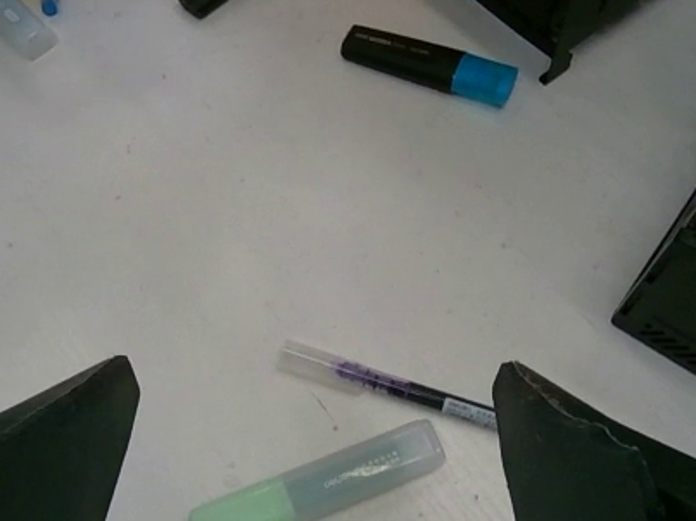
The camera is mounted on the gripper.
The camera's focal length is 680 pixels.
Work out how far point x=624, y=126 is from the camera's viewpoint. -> About 39.2 cm from the camera.
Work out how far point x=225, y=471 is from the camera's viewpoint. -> About 31.5 cm from the camera.
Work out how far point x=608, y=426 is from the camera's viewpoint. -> About 10.4 cm from the camera.
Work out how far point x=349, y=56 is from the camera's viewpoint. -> About 42.0 cm from the camera.
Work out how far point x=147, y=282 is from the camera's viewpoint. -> About 36.4 cm from the camera.
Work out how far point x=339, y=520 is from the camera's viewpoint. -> About 30.3 cm from the camera.
